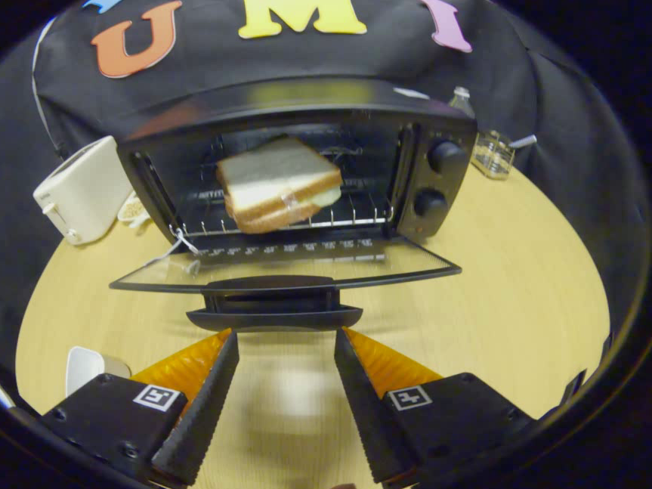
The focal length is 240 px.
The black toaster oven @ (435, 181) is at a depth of 21.2 cm.
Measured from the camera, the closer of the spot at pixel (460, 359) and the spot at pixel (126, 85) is the spot at pixel (460, 359).
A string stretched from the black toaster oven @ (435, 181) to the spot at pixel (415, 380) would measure 19.7 cm.
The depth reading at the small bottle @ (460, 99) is 30.7 cm.
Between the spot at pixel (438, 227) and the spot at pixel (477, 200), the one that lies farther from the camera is the spot at pixel (477, 200).
